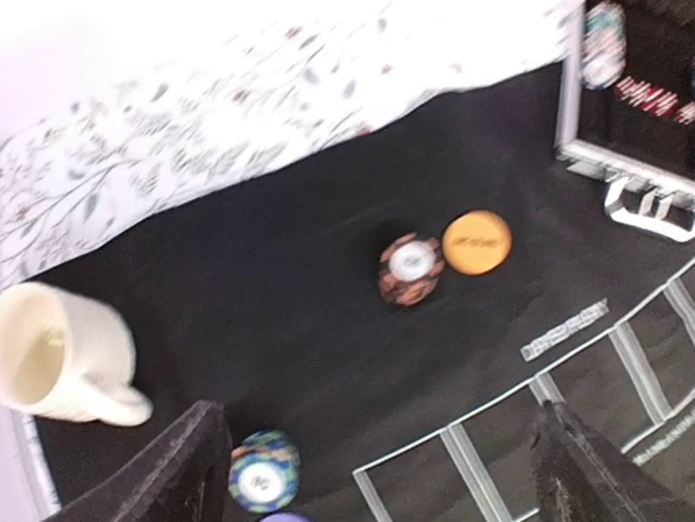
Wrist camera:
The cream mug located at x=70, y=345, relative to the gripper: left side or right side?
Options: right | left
left
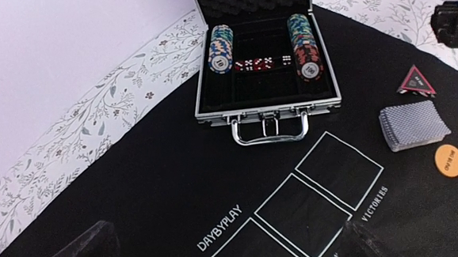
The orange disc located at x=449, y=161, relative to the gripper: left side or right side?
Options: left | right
right
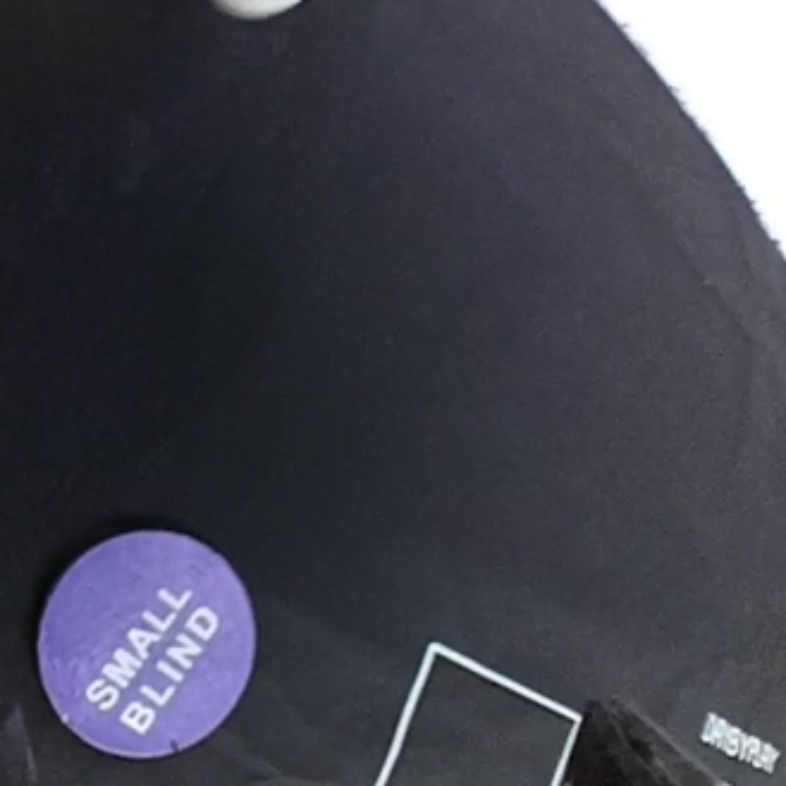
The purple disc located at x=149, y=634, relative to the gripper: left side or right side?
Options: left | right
left
